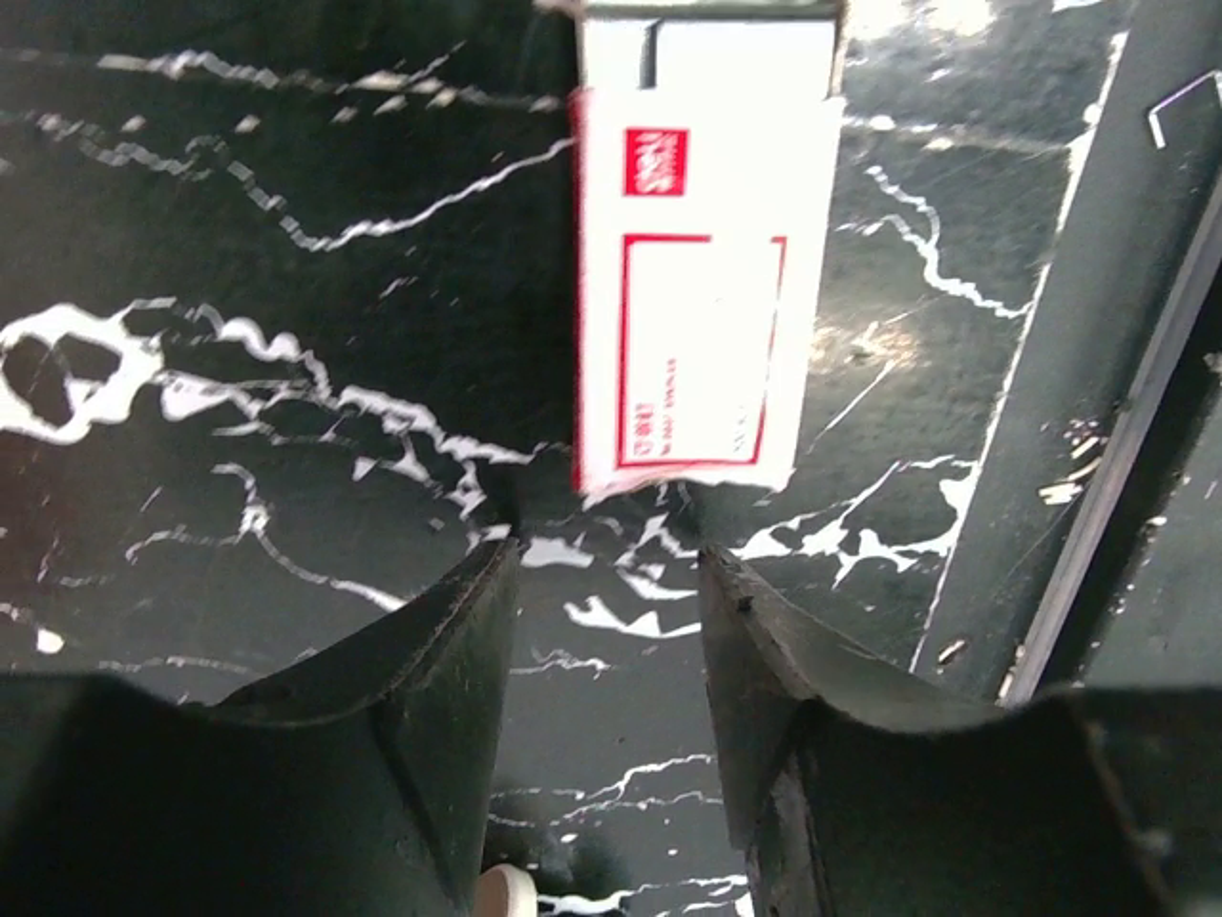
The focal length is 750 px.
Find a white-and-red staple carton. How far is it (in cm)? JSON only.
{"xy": [707, 115], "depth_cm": 10.9}
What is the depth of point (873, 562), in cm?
16.4
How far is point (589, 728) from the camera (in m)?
0.182
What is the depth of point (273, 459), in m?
0.143
